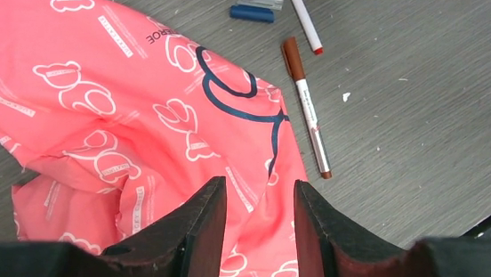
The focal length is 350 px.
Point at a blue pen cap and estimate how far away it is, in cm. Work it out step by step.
Pixel: (251, 13)
Opposite edges: (229, 10), (274, 16)
Size in the image = sqrt((274 - 229)**2 + (16 - 10)**2) = 45 px
True size ~ 4.3 cm
Depth = focal length * true size / size in the image = 350 * 4.3 / 45 = 33.4 cm
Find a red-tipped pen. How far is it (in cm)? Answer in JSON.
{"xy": [302, 12], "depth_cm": 33.8}
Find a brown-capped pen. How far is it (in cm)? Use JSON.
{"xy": [307, 107], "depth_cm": 33.7}
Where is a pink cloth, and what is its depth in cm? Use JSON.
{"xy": [112, 108], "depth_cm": 26.5}
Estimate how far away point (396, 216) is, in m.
0.360
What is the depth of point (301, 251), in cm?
11.6
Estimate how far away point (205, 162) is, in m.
0.284
